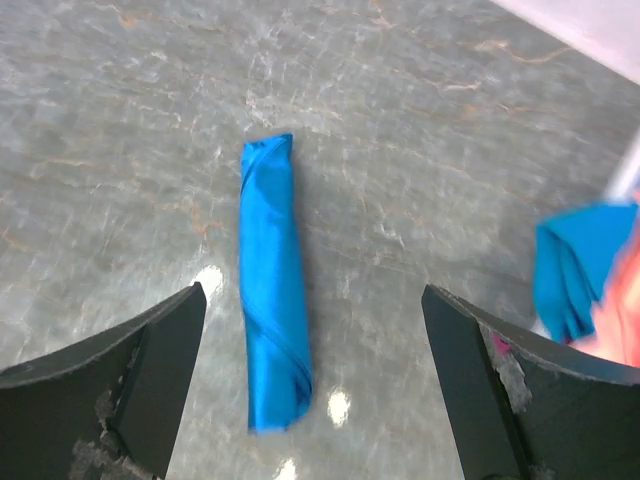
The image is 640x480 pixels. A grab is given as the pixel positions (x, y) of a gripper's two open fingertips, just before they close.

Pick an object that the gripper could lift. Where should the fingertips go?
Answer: [[231, 276], [313, 268]]

